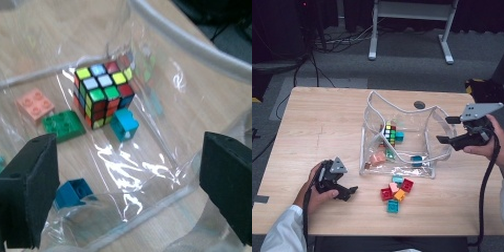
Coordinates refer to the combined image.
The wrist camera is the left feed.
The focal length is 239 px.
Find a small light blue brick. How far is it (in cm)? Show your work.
Pixel: (126, 125)
Endpoints: (117, 111), (132, 137)
Size in pixels = √((132 - 117)² + (137 - 111)²) = 30 px
True size ≈ 4.0 cm
Distance = focal length · true size / size in pixels = 239 · 4.0 / 30 = 31.9 cm
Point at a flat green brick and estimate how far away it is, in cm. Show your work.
Pixel: (65, 125)
Endpoints: (46, 132), (79, 120)
Size in pixels = √((79 - 46)² + (132 - 120)²) = 35 px
True size ≈ 4.4 cm
Distance = focal length · true size / size in pixels = 239 · 4.4 / 35 = 30.0 cm
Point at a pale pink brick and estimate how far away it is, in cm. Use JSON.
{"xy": [33, 106], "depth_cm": 29.6}
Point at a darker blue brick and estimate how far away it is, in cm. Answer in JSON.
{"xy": [72, 194], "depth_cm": 24.4}
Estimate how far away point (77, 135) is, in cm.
30.4
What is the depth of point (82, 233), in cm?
25.4
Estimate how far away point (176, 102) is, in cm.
36.8
